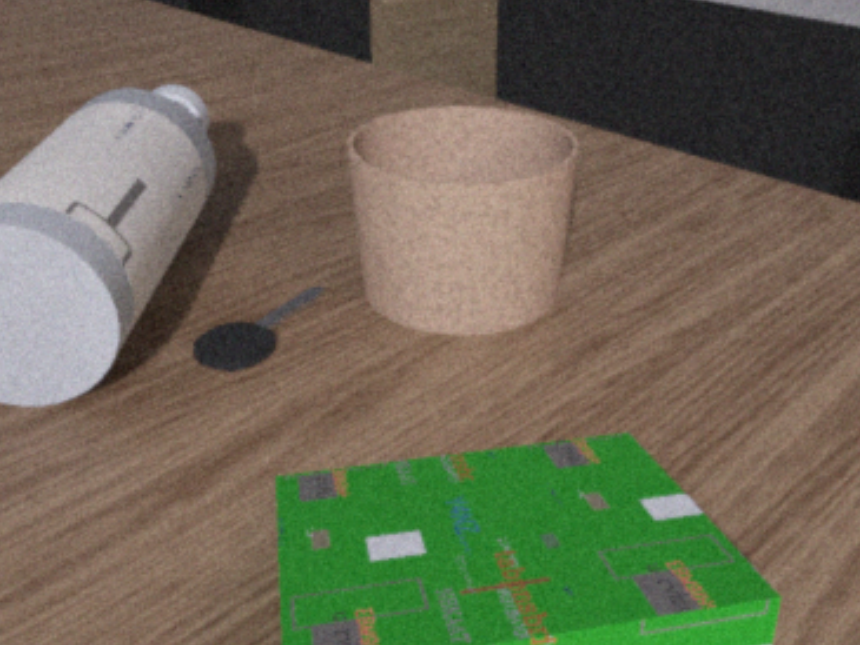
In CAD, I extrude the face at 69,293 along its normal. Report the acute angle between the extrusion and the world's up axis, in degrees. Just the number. 90
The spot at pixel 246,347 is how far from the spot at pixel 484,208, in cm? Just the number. 9.0
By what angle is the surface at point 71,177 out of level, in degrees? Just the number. 16
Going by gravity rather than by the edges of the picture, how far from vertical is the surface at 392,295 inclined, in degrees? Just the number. 5
